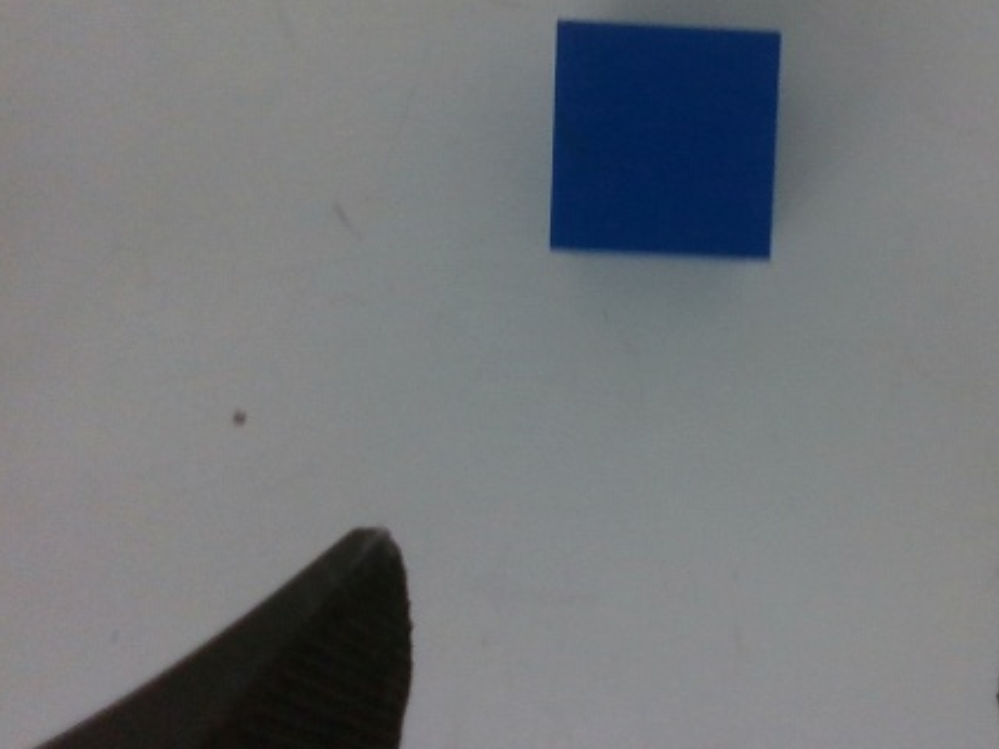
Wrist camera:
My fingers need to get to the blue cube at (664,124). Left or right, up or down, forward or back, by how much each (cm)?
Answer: left by 0.3, up by 3.3, forward by 13.5
